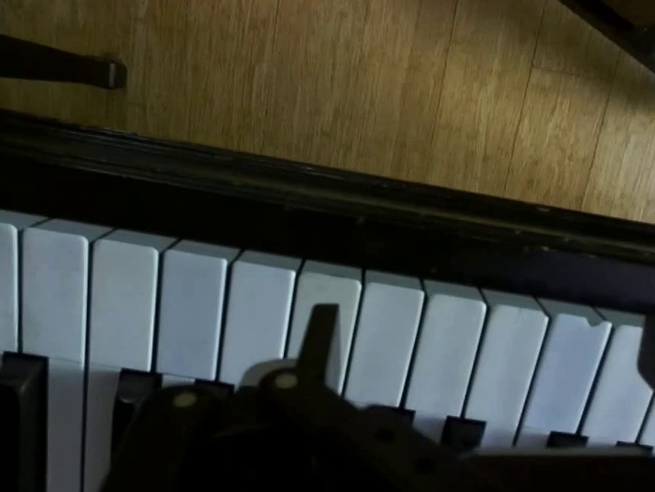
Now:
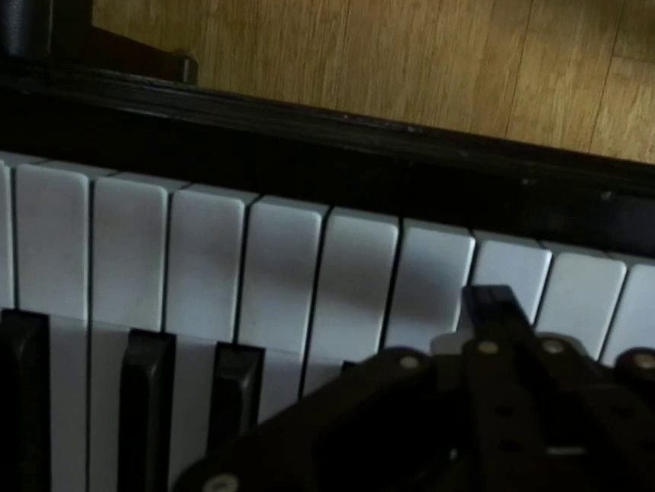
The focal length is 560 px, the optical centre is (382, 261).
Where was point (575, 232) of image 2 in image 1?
[335, 253]
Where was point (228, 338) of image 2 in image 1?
[13, 348]
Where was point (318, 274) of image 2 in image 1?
[91, 291]
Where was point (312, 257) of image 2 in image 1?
[83, 277]
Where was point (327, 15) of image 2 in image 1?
[255, 23]
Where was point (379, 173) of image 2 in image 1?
[156, 201]
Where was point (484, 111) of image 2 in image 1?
[410, 119]
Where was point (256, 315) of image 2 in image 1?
[38, 327]
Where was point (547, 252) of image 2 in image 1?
[292, 272]
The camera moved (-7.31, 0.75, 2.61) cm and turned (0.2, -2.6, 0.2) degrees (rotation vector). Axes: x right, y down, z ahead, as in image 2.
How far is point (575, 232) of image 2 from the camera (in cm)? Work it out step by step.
In image 1: (335, 253)
Lens distortion: small
Without the rotation = (335, 253) rotated by (-0.2, 2.6, -0.2) degrees = (360, 255)
Disparity in x = 360 − 575 = -215 px
Pixels from centre = 360 − 382 = -22 px
Depth = (focal length × move right − pixels from centre × move ahead) ÷ disparity = (560 × (-7.31) − (-22) × 2.61) ÷ (-215) = (-4093.6 − (-57.42)) ÷ (-215) = -4036.18 ÷ (-215) = 18.8 cm
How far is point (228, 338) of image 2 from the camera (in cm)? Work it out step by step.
In image 1: (13, 348)
Lens distortion: small
Without the rotation = (13, 348) rotated by (-0.2, 2.6, -0.2) degrees = (49, 349)
Disparity in x = 49 − 228 = -179 px
Pixels from centre = 49 − 382 = -333 px
Depth = (focal length × move right − pixels from centre × move ahead) ÷ disparity = (560 × (-7.31) − (-333) × 2.61) ÷ (-179) = (-4093.6 − (-869.13)) ÷ (-179) = -3224.47 ÷ (-179) = 18.0 cm
